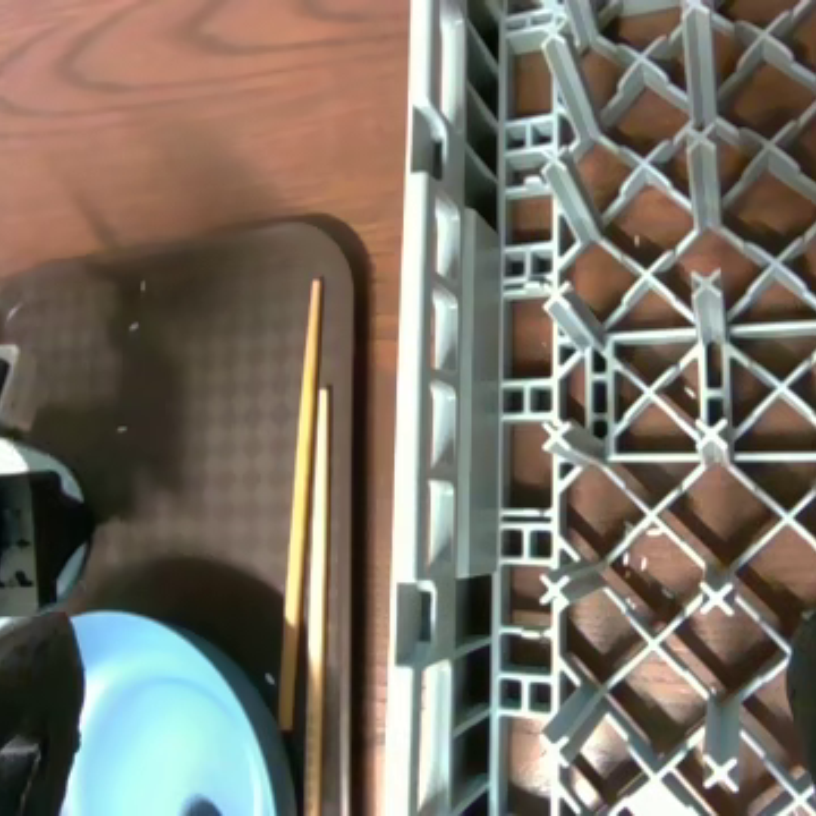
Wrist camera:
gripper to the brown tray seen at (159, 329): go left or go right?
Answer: left
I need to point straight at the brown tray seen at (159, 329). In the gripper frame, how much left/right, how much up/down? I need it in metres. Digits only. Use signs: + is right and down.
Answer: [-0.176, 0.074]
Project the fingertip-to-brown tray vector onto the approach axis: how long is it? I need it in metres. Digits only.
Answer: 0.356
